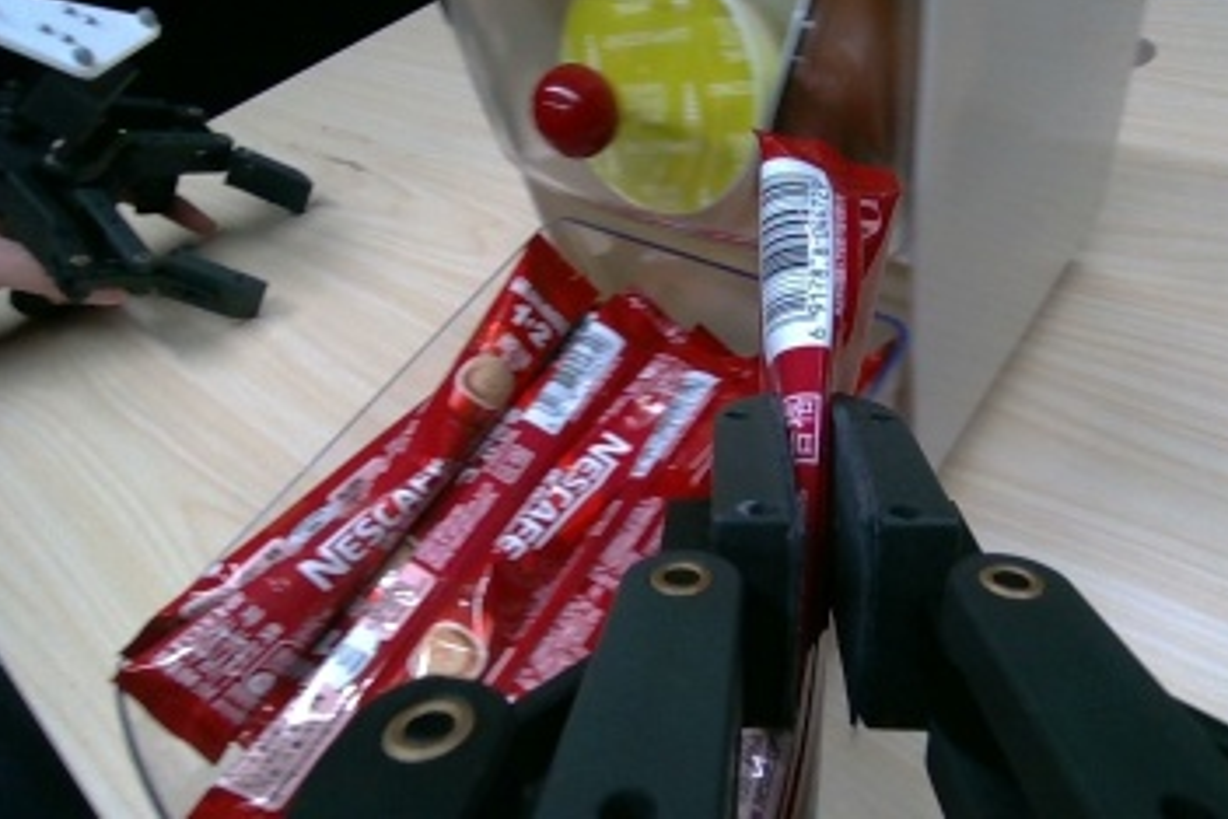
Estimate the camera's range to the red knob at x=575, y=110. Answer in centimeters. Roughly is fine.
The red knob at x=575, y=110 sits about 14 cm away.
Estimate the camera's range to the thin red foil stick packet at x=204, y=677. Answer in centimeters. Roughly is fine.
The thin red foil stick packet at x=204, y=677 sits about 16 cm away.
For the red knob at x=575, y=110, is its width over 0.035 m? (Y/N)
N.
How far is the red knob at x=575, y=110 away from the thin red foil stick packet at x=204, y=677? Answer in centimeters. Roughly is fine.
Roughly 14 cm in a straight line.
